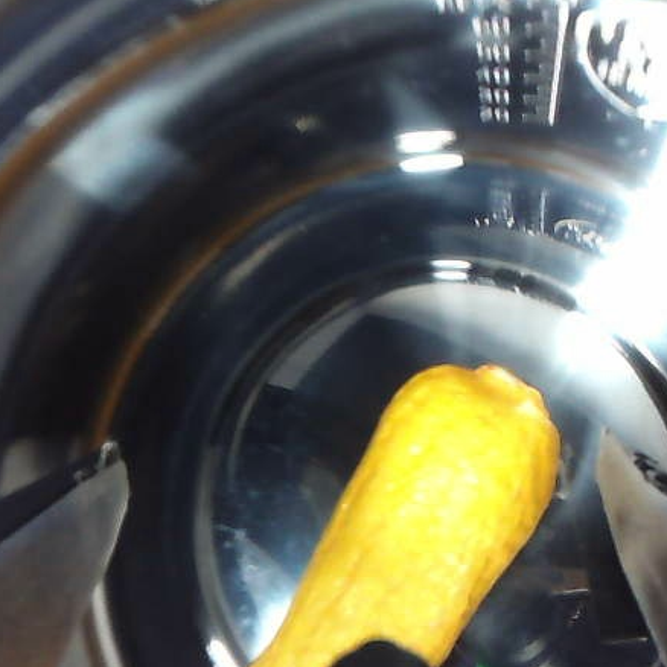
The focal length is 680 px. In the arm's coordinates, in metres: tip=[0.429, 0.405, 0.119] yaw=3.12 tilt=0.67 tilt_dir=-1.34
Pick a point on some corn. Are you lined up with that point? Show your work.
Corn: at (427, 526)
Going straight down, the gripper lands at: (380, 469)
Offset right in the picture ≈ 0.010 m
Offset up in the picture ≈ -0.011 m
Picture right, in the arm's axes = (cos(yaw), sin(yaw)) = (cos(3.12), sin(3.12)) = (-1.000, 0.022)
Picture up, in the arm's axes = (-sin(yaw), cos(yaw)) = (-0.022, -1.000)
Move = offset right × picture right + offset up × picture up = 0.010 × (-1.000, 0.022) + (-0.011) × (-0.022, -1.000) = (-0.010, 0.011) m
Target = tip + move = (0.429, 0.405) + (-0.010, 0.011) = (0.419, 0.416) m
Length of the move = √((-0.010)² + 0.011²) = 0.015 m
Lined up (within 0.02 m)? 0.015 < 0.02, so yes
